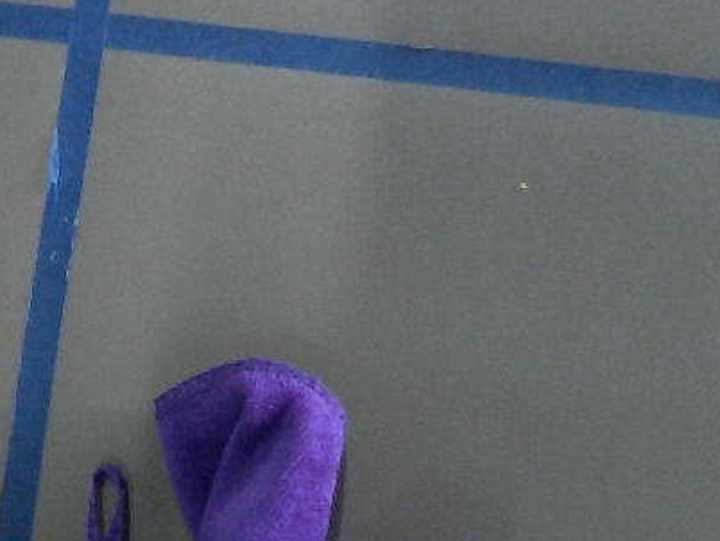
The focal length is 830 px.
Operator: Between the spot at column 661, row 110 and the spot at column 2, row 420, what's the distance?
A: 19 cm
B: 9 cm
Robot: A
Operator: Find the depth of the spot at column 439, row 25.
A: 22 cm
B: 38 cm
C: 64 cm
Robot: A
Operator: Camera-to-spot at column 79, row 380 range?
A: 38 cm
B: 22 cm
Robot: B
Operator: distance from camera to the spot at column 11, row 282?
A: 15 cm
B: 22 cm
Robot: B
